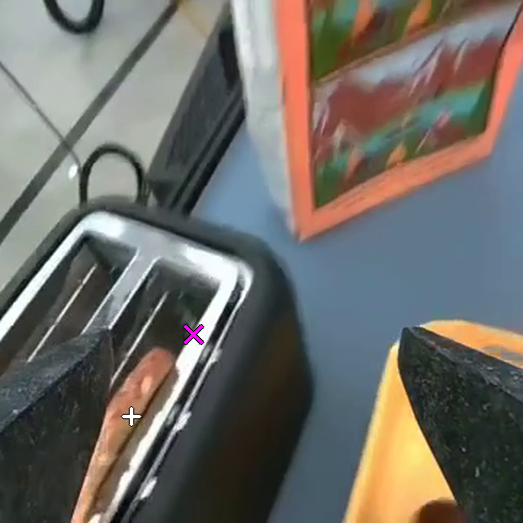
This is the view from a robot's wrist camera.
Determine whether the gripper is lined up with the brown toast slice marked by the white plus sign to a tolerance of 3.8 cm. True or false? False.
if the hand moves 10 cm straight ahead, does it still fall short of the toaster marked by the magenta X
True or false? False.
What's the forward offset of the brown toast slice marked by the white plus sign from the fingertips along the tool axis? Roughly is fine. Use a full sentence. Along the gripper's pointing direction, the brown toast slice marked by the white plus sign lies ahead of the fingertips by 5 cm.
